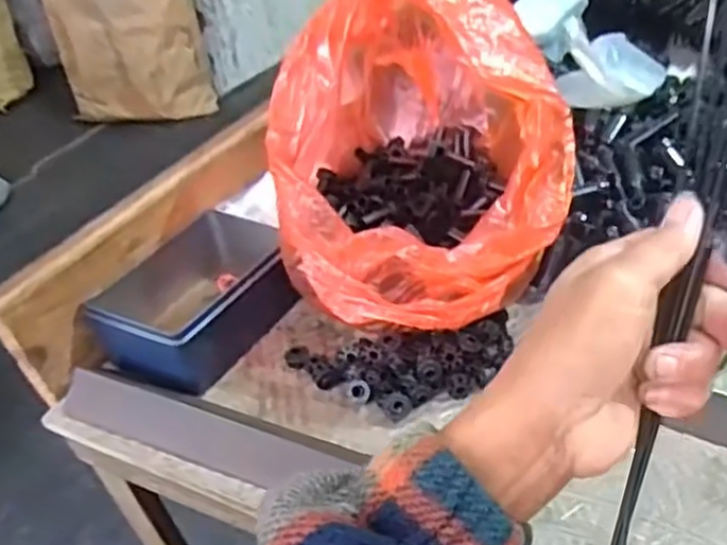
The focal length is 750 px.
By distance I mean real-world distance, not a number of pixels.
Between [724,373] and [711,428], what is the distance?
6.2cm

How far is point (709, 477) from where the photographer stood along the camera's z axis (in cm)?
47.3

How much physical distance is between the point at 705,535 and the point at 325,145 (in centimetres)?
45.4

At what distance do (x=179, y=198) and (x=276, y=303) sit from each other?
0.391 ft

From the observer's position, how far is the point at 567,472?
25.9 cm

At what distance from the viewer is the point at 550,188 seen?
1.897ft

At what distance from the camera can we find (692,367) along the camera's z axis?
262mm

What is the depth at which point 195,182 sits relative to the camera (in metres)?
0.700

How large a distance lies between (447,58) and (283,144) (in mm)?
256

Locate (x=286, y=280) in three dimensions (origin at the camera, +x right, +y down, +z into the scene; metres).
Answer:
(-0.060, 0.009, 0.654)

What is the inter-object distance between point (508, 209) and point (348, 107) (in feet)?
0.697

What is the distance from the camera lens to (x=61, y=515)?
1.617 m

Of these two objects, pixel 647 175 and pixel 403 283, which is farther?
pixel 647 175

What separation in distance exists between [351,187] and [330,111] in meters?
0.067

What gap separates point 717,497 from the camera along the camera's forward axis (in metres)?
0.460

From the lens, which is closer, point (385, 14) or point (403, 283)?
point (403, 283)

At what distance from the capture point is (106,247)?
25.02 inches

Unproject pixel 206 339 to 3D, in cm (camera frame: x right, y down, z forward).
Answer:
(-11.8, 5.5, 62.1)

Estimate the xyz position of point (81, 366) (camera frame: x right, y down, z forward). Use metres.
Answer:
(-0.215, 0.077, 0.638)

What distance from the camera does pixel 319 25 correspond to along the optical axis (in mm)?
661
